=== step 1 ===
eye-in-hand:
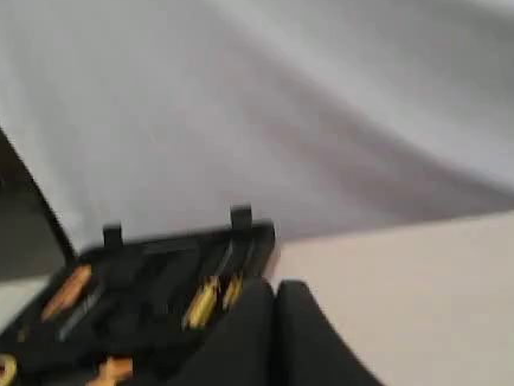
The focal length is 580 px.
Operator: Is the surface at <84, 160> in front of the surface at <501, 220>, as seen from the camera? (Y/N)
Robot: N
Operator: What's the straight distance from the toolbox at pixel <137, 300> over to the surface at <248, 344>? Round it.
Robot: about 53 centimeters
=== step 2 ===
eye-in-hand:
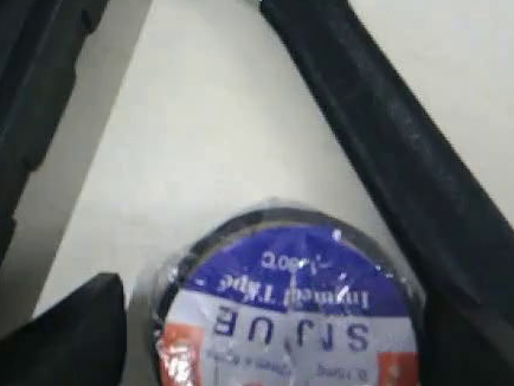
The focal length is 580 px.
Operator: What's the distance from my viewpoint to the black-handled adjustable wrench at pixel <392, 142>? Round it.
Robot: about 13 centimeters
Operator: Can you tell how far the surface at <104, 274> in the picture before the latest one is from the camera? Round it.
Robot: about 68 centimeters
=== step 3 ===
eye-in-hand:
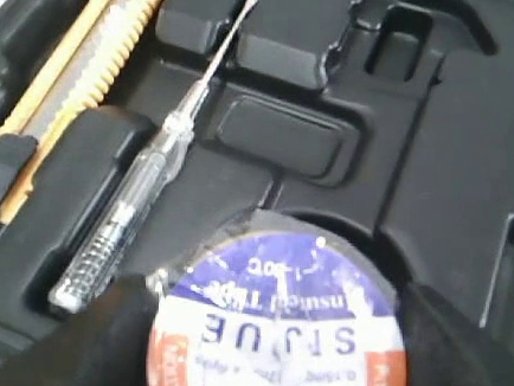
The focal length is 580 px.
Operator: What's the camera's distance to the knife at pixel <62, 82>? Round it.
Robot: about 21 centimeters
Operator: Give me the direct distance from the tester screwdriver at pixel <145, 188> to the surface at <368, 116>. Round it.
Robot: about 8 centimeters
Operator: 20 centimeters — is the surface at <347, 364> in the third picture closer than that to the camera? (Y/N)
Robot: Y
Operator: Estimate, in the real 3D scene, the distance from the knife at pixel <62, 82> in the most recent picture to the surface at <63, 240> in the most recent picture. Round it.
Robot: about 7 centimeters
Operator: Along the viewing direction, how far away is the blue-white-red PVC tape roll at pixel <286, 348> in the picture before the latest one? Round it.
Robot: about 11 centimeters
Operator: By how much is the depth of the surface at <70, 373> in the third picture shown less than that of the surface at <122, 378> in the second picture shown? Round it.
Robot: 5 centimeters
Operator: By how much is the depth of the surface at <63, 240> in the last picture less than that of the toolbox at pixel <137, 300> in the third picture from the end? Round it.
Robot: 43 centimeters
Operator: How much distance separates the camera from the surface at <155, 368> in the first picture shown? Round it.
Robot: about 49 centimeters
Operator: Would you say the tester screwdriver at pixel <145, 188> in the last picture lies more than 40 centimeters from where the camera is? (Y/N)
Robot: N
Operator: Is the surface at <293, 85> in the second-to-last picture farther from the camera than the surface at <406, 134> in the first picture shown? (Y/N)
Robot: N
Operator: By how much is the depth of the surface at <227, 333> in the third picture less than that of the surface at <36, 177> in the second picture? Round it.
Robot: 3 centimeters
